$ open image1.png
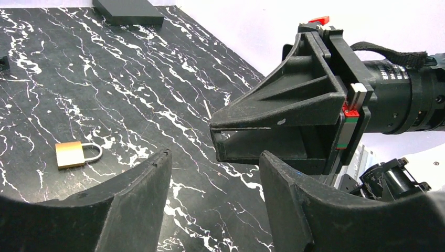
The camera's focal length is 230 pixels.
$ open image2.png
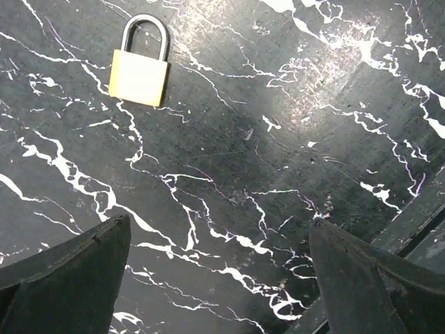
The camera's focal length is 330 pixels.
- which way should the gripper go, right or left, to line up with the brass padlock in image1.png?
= left
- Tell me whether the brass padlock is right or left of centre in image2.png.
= left
